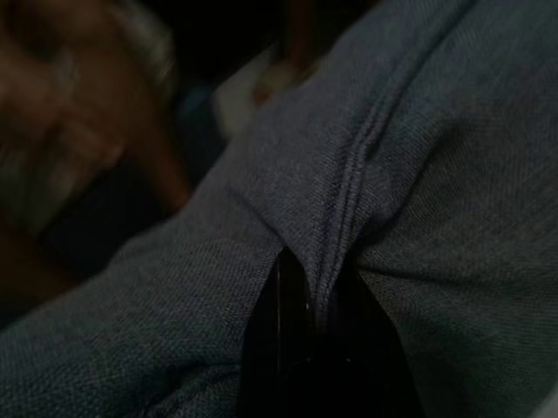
i need the depth for pixel (459, 91)
In inches, please. Answer in JSON. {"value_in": 3.5}
i need the depth for pixel (414, 299)
In inches, please. Answer in JSON. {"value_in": 3.7}
i need the depth for pixel (487, 317)
In inches, please. Answer in JSON. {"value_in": 3.8}
i need the depth for pixel (293, 19)
In inches, please. Answer in JSON. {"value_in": 32.7}
